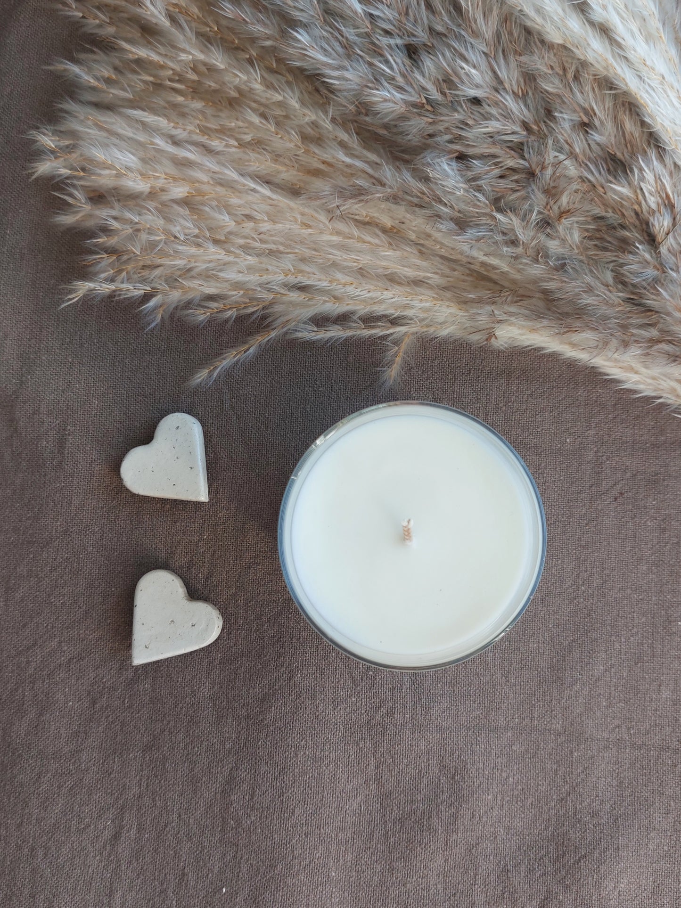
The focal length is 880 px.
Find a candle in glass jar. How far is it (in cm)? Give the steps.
Pixel: (411, 535)
Opposite edges: (315, 444), (509, 625)
Span in the image = √((509 - 315)² + (625 - 444)²) = 265 px
Actual span ≈ 7.6 cm
Distance from the camera = focal length × actual span / span in the image = 880 × 7.6 / 265 = 25.2 cm
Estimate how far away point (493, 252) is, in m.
0.273
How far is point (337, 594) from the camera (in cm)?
25.2
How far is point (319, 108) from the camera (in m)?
0.271
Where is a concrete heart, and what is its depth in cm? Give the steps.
Pixel: (170, 619)
Opposite edges: (135, 594), (207, 645)
Span in the image = √((207 - 135)² + (645 - 594)²) = 88 px
Actual span ≈ 3.0 cm
Distance from the camera = focal length × actual span / span in the image = 880 × 3.0 / 88 = 30.0 cm
